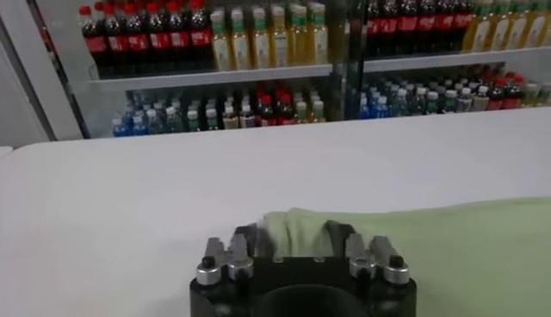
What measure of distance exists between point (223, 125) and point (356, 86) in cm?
54.3

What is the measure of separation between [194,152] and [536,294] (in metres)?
0.34

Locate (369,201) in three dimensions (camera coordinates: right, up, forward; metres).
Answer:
(0.090, -0.036, 0.271)

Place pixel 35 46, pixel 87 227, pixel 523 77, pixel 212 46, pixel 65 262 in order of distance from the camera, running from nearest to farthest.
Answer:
pixel 65 262, pixel 87 227, pixel 212 46, pixel 523 77, pixel 35 46

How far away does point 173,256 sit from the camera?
0.735 ft

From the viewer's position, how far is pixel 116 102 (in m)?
1.19

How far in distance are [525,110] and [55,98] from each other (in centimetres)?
208.4

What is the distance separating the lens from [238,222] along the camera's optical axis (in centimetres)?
25.4

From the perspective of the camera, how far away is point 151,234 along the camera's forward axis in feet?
0.81

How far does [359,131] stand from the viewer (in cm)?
40.2

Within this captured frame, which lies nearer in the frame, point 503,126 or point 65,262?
point 65,262

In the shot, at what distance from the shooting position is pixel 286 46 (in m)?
1.04

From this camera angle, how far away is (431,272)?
201 mm

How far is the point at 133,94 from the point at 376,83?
1117 millimetres

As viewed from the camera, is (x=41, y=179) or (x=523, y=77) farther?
(x=523, y=77)

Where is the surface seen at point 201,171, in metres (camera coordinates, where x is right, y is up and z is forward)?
(-0.085, -0.010, 0.328)

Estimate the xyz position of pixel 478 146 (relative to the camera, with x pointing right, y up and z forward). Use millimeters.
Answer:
(253, 21, 351)

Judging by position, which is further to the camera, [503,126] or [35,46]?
[35,46]

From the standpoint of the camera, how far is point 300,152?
35.6 cm

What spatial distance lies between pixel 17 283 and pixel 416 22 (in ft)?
4.14

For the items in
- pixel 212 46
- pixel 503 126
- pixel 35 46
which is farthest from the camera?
pixel 35 46

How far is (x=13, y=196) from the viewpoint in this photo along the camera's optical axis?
30.1 centimetres

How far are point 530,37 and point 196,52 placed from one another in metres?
1.29
